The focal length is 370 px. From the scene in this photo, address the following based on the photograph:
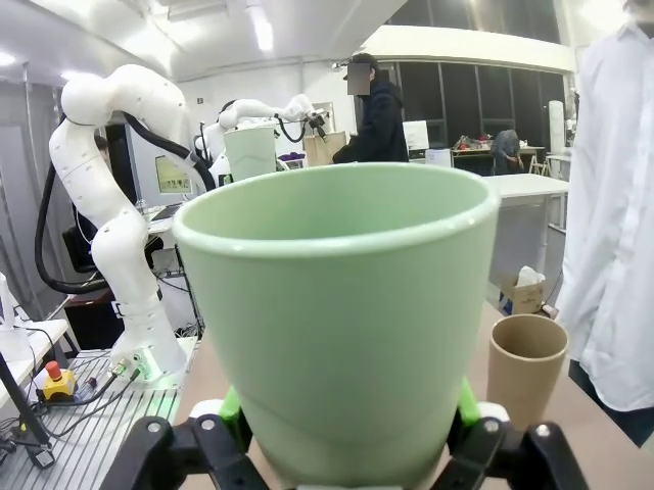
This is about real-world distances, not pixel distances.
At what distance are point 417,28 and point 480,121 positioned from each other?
6.769 feet

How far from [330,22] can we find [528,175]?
3155 millimetres

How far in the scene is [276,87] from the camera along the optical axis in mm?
5679

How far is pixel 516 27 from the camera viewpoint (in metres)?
4.803

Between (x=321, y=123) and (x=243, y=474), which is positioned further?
(x=321, y=123)

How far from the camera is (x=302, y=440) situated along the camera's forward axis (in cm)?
7.6

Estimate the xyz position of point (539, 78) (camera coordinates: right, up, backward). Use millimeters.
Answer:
(3997, 3384, -5527)

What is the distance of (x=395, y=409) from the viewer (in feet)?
0.228

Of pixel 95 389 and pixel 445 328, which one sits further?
pixel 95 389

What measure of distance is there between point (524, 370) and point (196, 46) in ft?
16.336

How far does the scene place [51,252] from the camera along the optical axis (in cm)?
367.1

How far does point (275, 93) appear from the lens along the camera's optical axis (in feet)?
18.753

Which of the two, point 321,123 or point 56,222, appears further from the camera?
point 56,222

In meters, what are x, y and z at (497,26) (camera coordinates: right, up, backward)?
(2.885, 3.930, -4.878)

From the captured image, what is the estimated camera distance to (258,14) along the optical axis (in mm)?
3271

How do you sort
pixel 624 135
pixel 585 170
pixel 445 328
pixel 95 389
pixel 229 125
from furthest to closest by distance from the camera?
pixel 229 125
pixel 95 389
pixel 585 170
pixel 624 135
pixel 445 328

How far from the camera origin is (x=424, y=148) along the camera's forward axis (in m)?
5.232

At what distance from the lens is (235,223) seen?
10.5 centimetres

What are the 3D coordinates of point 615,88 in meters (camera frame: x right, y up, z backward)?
(0.506, 0.297, -0.449)

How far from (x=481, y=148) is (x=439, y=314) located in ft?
23.007

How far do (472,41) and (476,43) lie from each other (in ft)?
0.260

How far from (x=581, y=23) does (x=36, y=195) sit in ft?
26.656

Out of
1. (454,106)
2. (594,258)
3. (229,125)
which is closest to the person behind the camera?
(594,258)
